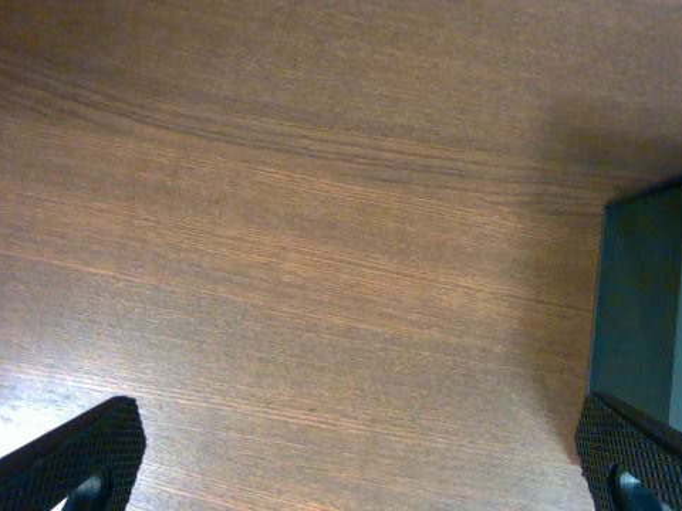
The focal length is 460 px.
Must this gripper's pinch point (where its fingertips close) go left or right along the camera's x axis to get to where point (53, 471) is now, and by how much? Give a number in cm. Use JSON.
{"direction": "left", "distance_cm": 4.7}

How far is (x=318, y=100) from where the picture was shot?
0.329m

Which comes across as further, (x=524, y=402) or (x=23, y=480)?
(x=524, y=402)

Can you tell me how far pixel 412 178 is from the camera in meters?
0.320

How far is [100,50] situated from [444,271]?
29.4 centimetres

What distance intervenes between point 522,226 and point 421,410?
144mm

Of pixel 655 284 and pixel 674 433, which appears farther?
pixel 655 284

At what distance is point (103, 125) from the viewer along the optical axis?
33.5 cm

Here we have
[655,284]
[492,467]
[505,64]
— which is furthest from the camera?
[505,64]

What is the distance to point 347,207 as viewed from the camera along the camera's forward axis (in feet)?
1.053

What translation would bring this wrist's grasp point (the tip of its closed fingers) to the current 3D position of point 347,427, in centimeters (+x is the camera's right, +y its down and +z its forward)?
(0.1, 8.1, 21.3)

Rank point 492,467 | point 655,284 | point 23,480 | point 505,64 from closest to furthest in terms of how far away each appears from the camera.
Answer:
point 23,480 < point 655,284 < point 492,467 < point 505,64

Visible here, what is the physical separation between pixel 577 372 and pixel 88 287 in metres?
0.339

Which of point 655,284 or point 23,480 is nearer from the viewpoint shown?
point 23,480

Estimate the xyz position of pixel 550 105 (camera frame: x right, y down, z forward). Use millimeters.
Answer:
(150, -107, 321)

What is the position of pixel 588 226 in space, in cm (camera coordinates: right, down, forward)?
(17.3, -2.0, 31.2)

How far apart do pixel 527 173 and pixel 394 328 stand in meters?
0.143

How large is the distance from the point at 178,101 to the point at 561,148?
27.4 centimetres

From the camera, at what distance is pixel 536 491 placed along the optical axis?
298 mm

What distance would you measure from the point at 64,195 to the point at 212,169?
105mm

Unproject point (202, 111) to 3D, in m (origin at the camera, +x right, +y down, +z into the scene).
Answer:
(-0.098, -0.102, 0.332)

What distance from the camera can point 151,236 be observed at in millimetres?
326

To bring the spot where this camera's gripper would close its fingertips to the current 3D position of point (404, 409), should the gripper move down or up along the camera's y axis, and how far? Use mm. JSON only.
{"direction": "down", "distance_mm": 69}

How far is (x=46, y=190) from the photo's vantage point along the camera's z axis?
33.3 cm

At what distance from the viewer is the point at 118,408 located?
89mm

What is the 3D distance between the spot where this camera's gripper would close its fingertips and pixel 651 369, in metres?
0.220

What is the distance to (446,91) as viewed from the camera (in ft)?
1.067
